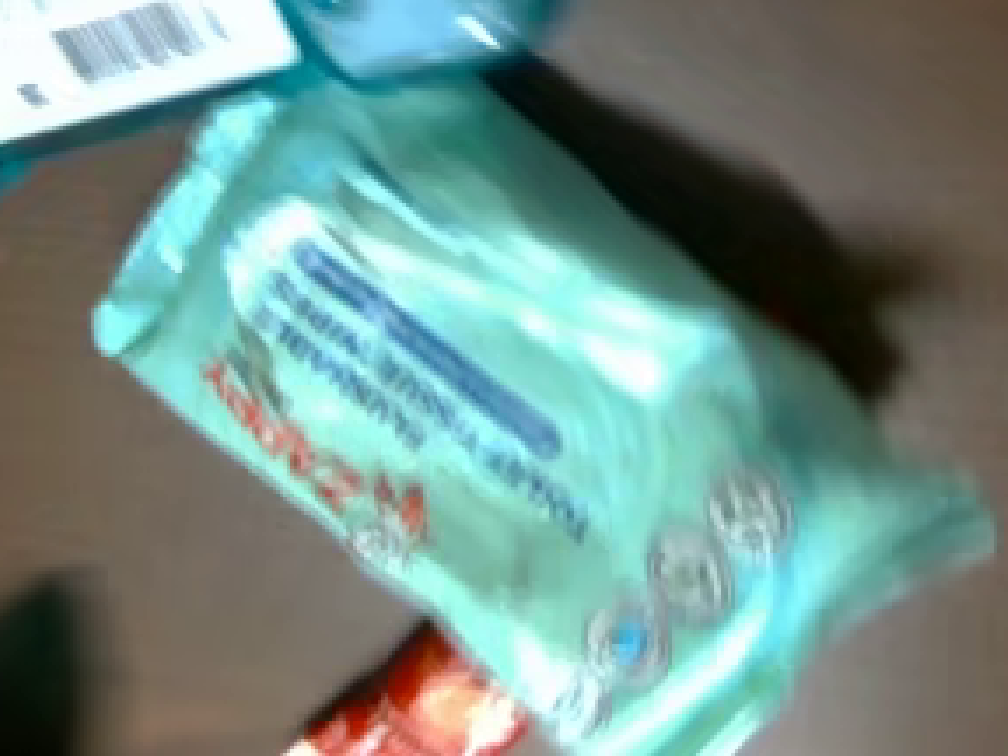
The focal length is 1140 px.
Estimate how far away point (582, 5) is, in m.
0.169
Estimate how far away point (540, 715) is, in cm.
17.7
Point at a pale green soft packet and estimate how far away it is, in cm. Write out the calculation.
Position in the image: (397, 306)
Opposite edges: (371, 573), (674, 253)
Size in the image = sqrt((674 - 371)**2 + (573 - 253)**2) = 441 px
Real size ~ 7.0 cm
Depth = focal length * real size / size in the image = 1140 * 7.0 / 441 = 18.1 cm
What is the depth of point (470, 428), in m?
0.174
